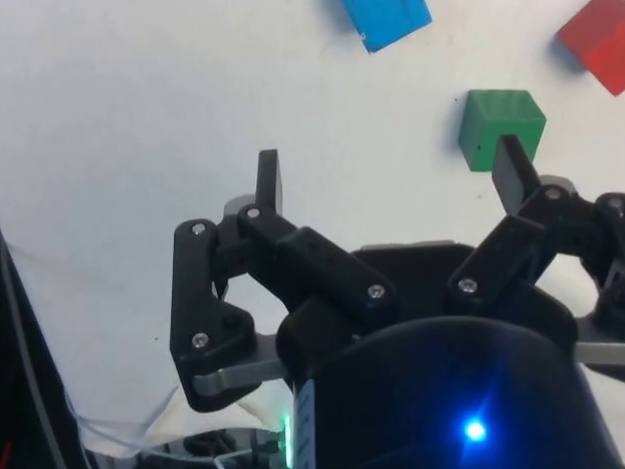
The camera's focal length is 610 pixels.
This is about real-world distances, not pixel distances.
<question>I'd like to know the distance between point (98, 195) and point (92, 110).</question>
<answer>They're about 8.9cm apart.</answer>
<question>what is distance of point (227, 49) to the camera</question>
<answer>Close to 48.5cm.</answer>
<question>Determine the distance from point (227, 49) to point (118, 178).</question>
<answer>It comes to 16.3cm.</answer>
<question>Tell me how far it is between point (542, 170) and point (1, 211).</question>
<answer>They're about 50.4cm apart.</answer>
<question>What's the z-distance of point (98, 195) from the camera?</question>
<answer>Approximately 57.1cm.</answer>
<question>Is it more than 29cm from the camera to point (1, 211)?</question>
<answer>yes</answer>
